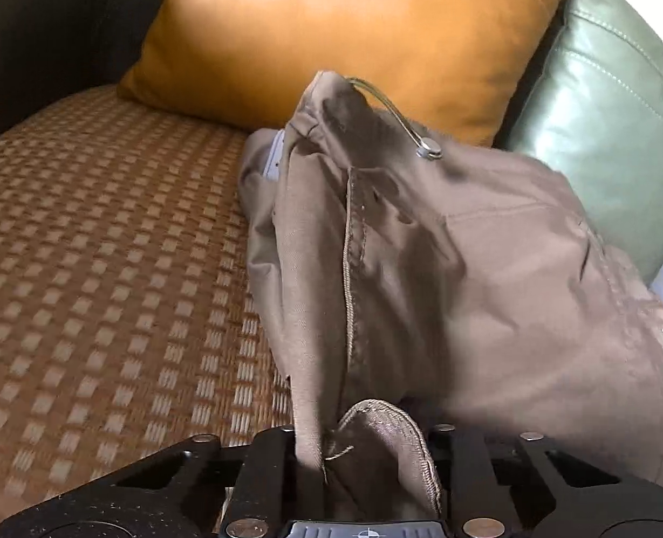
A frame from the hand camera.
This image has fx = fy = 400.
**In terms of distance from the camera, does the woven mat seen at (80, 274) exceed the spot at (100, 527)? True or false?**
true

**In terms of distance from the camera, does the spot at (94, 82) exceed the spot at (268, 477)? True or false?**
true

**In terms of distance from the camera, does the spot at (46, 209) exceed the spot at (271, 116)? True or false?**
false

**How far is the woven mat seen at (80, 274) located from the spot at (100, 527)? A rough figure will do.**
Roughly 16 cm.

